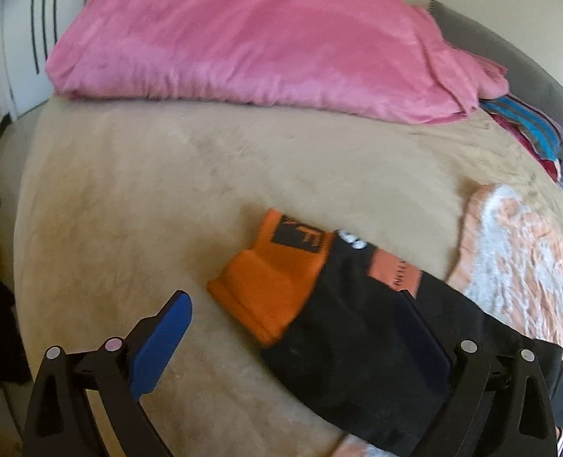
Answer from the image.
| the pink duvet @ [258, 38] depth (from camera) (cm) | 22.4 |
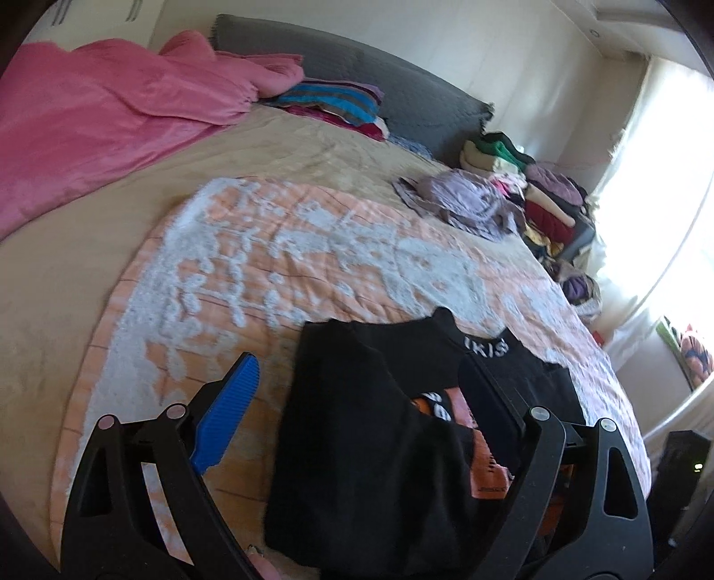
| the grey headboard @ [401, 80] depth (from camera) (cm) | 148.8 |
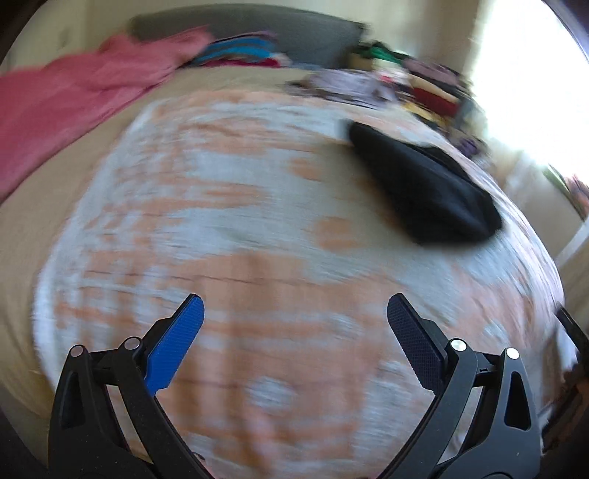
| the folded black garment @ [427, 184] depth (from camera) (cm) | 20.9 |
